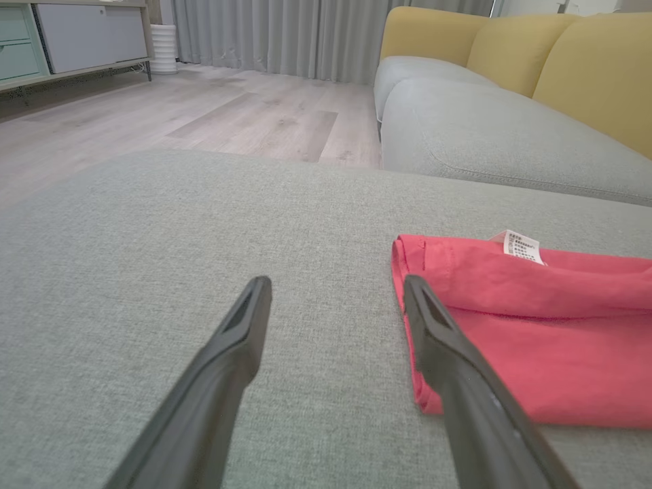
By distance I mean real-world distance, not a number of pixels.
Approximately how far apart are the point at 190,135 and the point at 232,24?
7.594 ft

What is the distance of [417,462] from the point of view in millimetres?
130

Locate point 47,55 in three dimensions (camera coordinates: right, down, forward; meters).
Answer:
(-1.402, -0.955, 1.682)

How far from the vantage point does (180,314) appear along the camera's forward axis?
7.23 inches

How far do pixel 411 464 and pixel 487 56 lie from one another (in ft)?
7.860

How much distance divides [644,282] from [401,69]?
182.5 centimetres

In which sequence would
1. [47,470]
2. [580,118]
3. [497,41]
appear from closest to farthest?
[47,470]
[580,118]
[497,41]

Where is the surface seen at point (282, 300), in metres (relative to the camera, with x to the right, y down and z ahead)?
(-0.025, 0.033, 0.196)

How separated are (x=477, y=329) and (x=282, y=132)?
1732 millimetres

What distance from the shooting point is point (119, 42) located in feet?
7.140

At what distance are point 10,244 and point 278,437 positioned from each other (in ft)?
0.786

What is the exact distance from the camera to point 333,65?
130.66 inches

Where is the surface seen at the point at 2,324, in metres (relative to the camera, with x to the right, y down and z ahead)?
(-0.173, 0.042, 0.174)

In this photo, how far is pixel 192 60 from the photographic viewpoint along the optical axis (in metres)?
3.461

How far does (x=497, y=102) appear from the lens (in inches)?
36.30

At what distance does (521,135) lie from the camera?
2.160ft

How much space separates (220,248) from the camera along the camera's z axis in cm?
23.4

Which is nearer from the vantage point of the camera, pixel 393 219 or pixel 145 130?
pixel 393 219

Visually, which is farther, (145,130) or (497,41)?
(497,41)

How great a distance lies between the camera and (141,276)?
0.680 ft

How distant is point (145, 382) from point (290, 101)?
2.493 metres

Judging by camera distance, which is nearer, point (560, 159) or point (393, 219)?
point (393, 219)

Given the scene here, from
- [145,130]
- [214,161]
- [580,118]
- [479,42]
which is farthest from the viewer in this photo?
[479,42]
